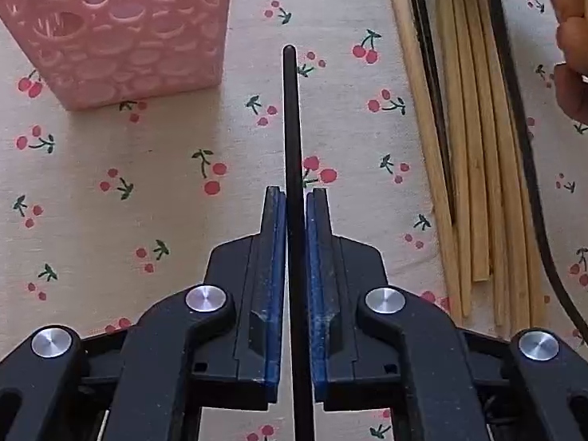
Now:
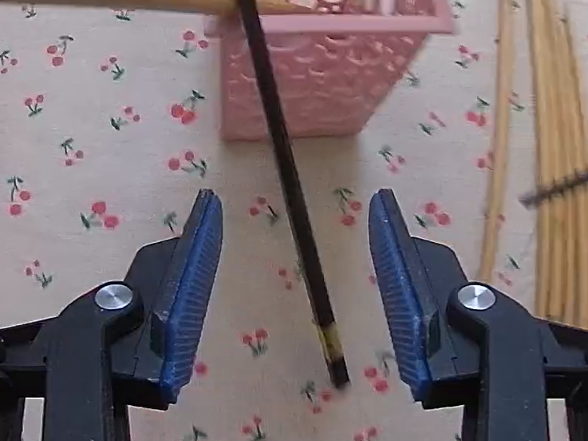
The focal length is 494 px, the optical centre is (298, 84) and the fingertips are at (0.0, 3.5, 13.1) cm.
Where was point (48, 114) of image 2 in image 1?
out of view
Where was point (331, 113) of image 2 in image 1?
[172, 65]
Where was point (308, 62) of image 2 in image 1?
[102, 7]
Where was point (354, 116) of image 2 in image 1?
[199, 65]
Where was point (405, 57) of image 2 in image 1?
out of view
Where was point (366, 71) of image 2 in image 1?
[180, 9]
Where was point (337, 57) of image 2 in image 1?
out of view
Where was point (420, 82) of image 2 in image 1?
[292, 19]
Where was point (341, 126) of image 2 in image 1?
[191, 79]
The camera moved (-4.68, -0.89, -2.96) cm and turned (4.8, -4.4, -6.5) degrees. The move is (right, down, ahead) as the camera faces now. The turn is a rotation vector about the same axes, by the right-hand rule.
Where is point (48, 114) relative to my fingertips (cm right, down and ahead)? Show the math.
Match in image 1: out of view, so can't triangulate
Estimated depth ≈ 21.4 cm
Right of the camera ≈ -12.0 cm
Down from the camera ≈ 1.4 cm
Offset = (right, down, depth) - fingertips = (-12.0, 1.4, 21.4) - (0.0, 3.5, 13.1) = (-12.0, -2.1, 8.3) cm
Between the fingers? no
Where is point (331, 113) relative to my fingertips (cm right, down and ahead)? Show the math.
Match in image 1: (172, 65)
Lens distortion: small
Corrected for the turn = (172, 65) rotated by (-4.8, 4.4, 6.5) degrees = (212, 95)
Parallax in x = 212 - 331 = -119 px
Pixels from centre = 212 - 298 = -86 px
Depth = (focal length * move right - pixels from centre * move ahead) / parallax = (494 * (-4.68) - (-86) * (-2.96)) / (-119) = (-2311.92 - 254.56) / (-119) = -2566.48 / (-119) = 21.6 cm
Right of the camera = (x - centre x) * depth / focal length = (331 - 298) * 21.6 / 494 = 1.4 cm
Down from the camera = (y - centre y) * depth / focal length = (113 - 84) * 21.6 / 494 = 1.3 cm
Offset = (right, down, depth) - fingertips = (1.4, 1.3, 21.6) - (0.0, 3.5, 13.1) = (1.4, -2.2, 8.5) cm
Between the fingers? no
